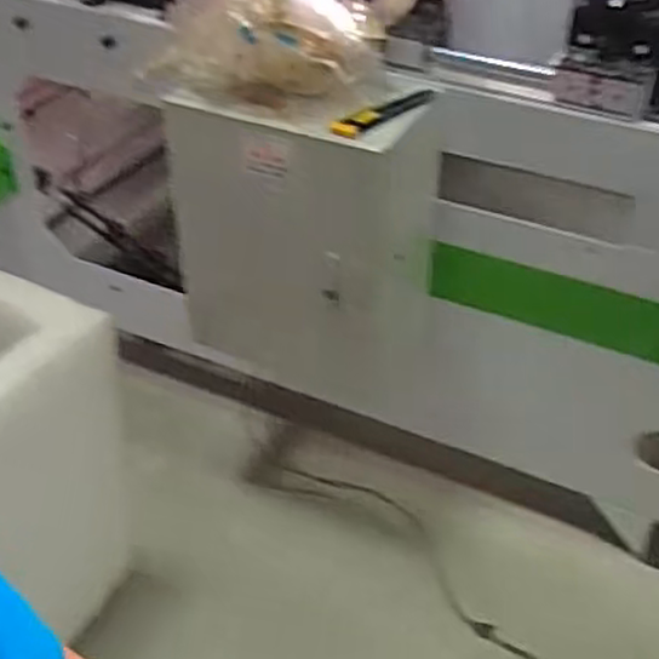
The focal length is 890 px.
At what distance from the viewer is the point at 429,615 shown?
1.36 metres

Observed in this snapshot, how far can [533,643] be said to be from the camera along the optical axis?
1.32m

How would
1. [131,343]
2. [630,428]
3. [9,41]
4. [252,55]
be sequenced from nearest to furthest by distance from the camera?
[252,55]
[630,428]
[9,41]
[131,343]

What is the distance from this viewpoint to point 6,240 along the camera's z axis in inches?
69.90

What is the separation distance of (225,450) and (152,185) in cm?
51.2

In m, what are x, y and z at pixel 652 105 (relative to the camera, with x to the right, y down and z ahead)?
(0.392, -0.271, 1.059)

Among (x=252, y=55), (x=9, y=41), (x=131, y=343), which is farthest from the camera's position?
(x=131, y=343)

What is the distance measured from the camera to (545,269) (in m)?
1.25

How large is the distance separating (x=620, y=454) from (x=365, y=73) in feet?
2.27

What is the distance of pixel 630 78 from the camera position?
104.7cm

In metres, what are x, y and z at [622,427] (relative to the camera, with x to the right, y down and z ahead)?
(0.434, 0.145, 1.315)

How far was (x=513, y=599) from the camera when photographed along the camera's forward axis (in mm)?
1368

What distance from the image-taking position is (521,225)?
122.7 cm

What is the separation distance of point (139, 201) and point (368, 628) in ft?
2.87

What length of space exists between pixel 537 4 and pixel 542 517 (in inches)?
33.38

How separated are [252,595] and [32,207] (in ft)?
2.85

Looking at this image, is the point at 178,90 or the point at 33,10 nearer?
the point at 178,90

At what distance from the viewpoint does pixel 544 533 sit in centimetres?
148.9

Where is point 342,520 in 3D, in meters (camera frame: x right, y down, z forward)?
(0.022, 0.315, 1.489)

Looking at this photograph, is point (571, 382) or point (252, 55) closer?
point (252, 55)

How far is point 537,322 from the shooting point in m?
1.30

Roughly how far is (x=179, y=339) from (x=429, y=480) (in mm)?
542

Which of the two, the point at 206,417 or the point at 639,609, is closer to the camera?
the point at 639,609
